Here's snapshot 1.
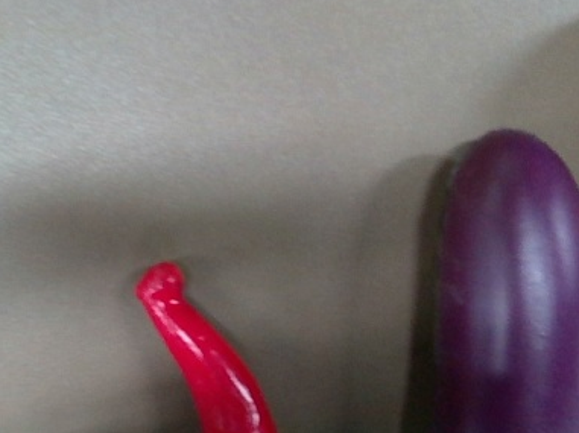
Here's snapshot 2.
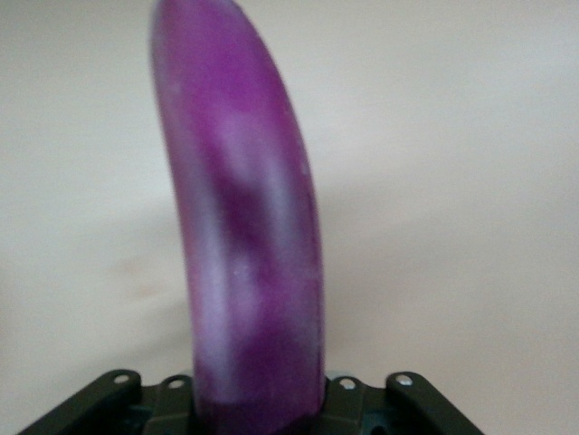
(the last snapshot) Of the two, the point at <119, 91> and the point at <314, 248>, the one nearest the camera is the point at <314, 248>.
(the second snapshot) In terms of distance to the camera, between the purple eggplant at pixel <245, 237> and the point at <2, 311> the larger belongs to the point at <2, 311>.
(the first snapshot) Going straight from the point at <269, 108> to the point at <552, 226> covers 3 in.
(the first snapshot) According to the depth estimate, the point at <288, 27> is 6 in from the camera.
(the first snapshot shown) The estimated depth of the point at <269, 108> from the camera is 6 in.
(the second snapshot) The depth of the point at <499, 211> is 10 in.
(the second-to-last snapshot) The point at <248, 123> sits 6 in from the camera.
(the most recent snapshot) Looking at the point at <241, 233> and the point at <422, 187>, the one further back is the point at <422, 187>.
